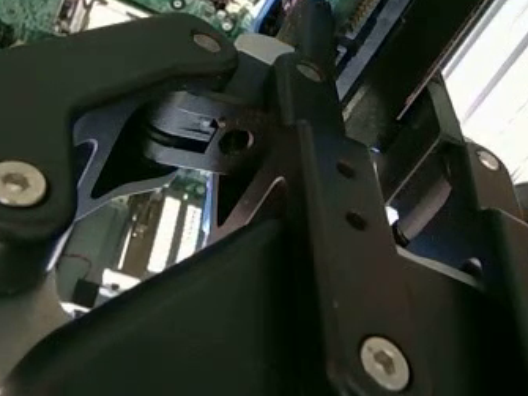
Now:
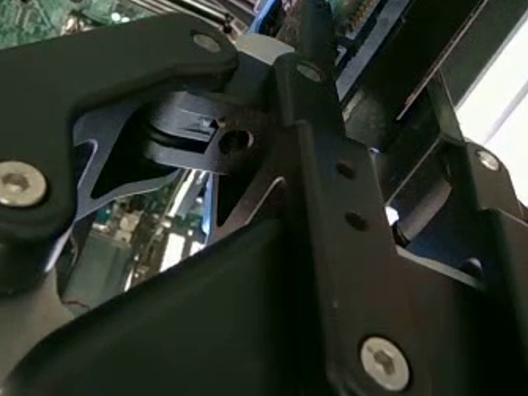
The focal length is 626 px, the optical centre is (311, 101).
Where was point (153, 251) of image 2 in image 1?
[151, 210]
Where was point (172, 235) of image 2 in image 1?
[169, 197]
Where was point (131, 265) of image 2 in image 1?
[129, 225]
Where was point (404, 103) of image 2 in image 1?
moved
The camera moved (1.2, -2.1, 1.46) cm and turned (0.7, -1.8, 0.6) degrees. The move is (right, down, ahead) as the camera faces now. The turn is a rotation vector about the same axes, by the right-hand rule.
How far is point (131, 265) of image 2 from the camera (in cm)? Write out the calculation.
Same point in image 1: (129, 225)
Lens distortion: small
With the camera's turn undone = (129, 225) rotated by (-0.7, 1.8, -0.6) degrees = (151, 234)
Disparity in y = 234 − 265 = -31 px
Pixels from centre = 234 − 101 = 133 px
Depth = (focal length × move down − pixels from centre × move ahead) ÷ disparity = (626 × (-2.1) − 133 × 1.46) ÷ (-31) = (-1314.6 − 194.18) ÷ (-31) = -1508.78 ÷ (-31) = 48.7 cm
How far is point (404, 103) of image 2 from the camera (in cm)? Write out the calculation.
Same point in image 1: it moved, so can't triangulate
Depth by eye ≈ 14.0 cm
